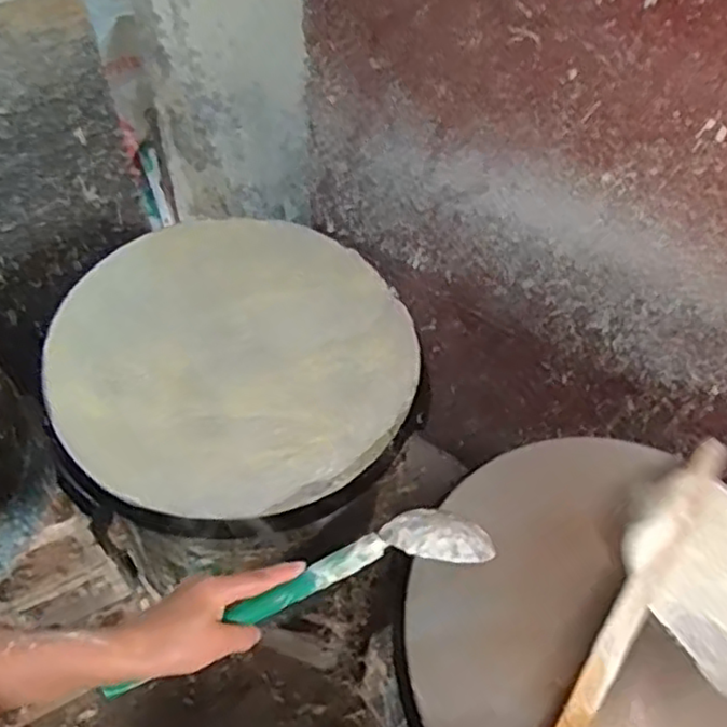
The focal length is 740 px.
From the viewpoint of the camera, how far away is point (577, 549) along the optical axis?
68.3 centimetres

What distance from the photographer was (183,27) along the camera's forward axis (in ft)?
3.645

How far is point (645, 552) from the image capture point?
0.652 meters

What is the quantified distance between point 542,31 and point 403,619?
0.630 metres

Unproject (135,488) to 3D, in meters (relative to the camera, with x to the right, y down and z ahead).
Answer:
(-0.214, 0.117, 0.691)

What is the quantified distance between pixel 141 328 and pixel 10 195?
1.958ft

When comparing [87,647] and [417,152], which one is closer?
[87,647]

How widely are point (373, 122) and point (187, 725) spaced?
3.578ft

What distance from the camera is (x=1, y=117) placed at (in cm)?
112.0

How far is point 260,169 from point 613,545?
88.0 centimetres

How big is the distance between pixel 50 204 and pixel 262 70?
45.2 centimetres

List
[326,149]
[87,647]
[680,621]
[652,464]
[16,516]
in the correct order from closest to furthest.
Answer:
[87,647] < [680,621] < [652,464] < [16,516] < [326,149]

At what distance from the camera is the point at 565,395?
128.7cm

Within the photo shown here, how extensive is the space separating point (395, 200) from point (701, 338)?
0.482 meters

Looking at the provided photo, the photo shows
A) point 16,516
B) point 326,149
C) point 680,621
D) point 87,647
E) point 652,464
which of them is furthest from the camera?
point 326,149

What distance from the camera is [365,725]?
4.493 feet

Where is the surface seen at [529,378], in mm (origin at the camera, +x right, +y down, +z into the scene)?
(293, 26, 1306)

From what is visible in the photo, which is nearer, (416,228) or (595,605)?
(595,605)

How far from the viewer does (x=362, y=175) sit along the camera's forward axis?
1.135 metres

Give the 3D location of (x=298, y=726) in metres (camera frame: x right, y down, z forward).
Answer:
(-0.121, 0.671, 1.363)

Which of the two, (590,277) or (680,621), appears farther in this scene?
(590,277)

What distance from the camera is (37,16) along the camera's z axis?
1.063 metres

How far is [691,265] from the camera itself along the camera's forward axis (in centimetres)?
93.1
